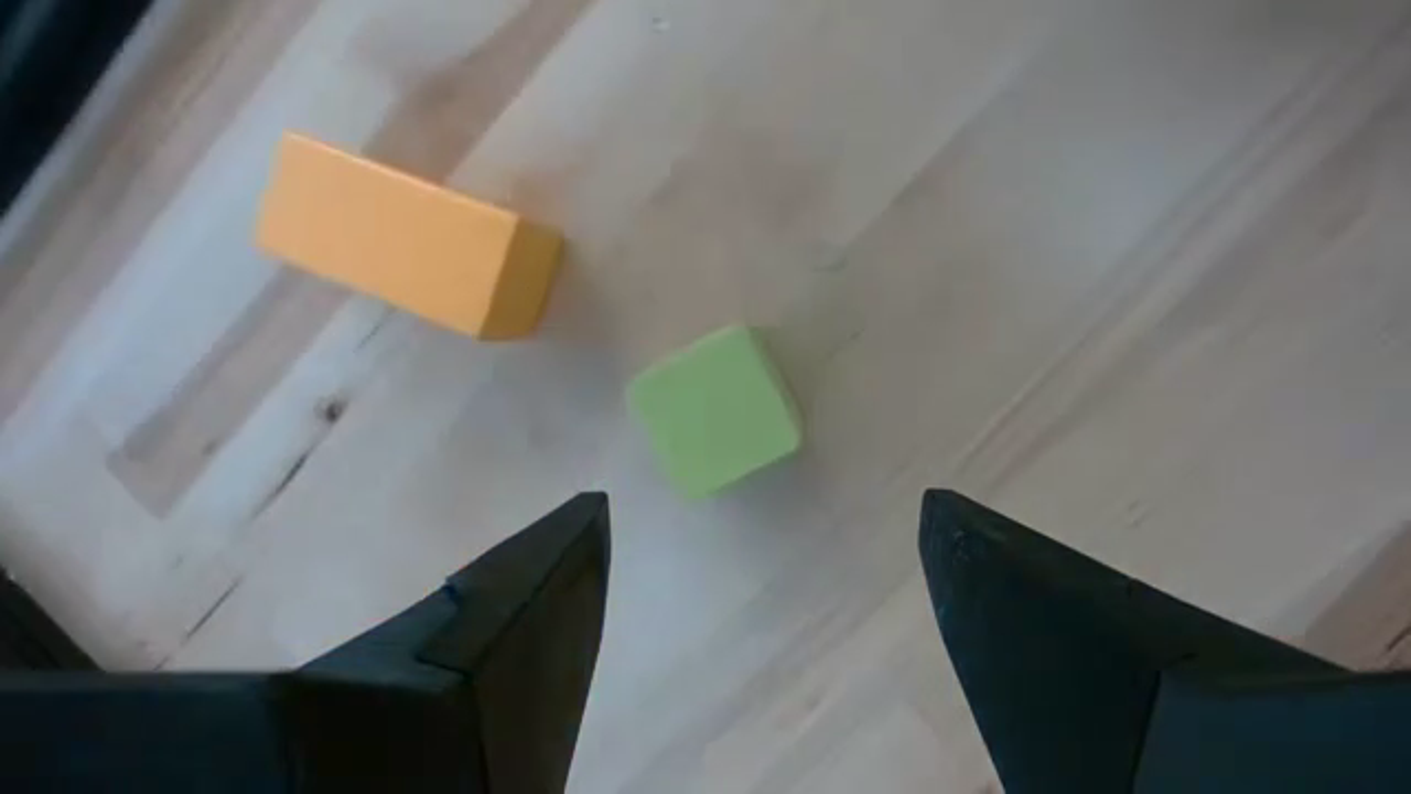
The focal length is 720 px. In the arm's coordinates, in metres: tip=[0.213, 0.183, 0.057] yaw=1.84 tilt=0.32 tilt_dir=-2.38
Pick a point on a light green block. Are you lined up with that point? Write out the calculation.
Light green block: pixel (713, 404)
Going straight down, the gripper lands at: (796, 460)
Offset right in the picture ≈ -0.016 m
Offset up in the picture ≈ 0.016 m
Picture right, in the arm's axes = (cos(yaw), sin(yaw)) = (cos(1.84), sin(1.84)) = (-0.266, 0.964)
Picture up, in the arm's axes = (-sin(yaw), cos(yaw)) = (-0.964, -0.266)
Move = offset right · picture right + offset up · picture up = -0.016 · (-0.266, 0.964) + 0.016 · (-0.964, -0.266) = (-0.011, -0.020) m
New position = tip + move = (0.213, 0.183) + (-0.011, -0.020) = (0.202, 0.163) m
Distance to move = √((-0.011)² + (-0.020)²) = 0.023 m
Lined up (within 0.02 m)? 0.023 ≥ 0.02, so no
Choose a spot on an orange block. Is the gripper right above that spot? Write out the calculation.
Orange block: pixel (384, 232)
Going straight down, the gripper lands at: (796, 460)
Offset right in the picture ≈ -0.091 m
Offset up in the picture ≈ 0.054 m
Picture right, in the arm's axes = (cos(yaw), sin(yaw)) = (cos(1.84), sin(1.84)) = (-0.266, 0.964)
Picture up, in the arm's axes = (-sin(yaw), cos(yaw)) = (-0.964, -0.266)
Move = offset right · picture right + offset up · picture up = -0.091 · (-0.266, 0.964) + 0.054 · (-0.964, -0.266) = (-0.028, -0.102) m
New position = tip + move = (0.213, 0.183) + (-0.028, -0.102) = (0.185, 0.081) m
Distance to move = √((-0.028)² + (-0.102)²) = 0.106 m
Lined up (within 0.02 m)? 0.106 ≥ 0.02, so no
